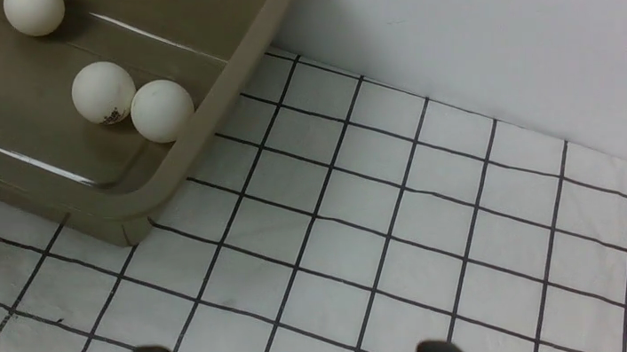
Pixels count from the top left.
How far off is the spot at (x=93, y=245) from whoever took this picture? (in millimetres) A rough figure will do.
roughly 476 mm
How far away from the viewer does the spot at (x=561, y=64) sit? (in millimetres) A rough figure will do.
roughly 512 mm
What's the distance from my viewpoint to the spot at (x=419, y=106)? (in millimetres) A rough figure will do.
roughly 564 mm
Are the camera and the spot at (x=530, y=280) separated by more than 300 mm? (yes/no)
yes
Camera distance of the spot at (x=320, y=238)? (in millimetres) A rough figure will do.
roughly 493 mm
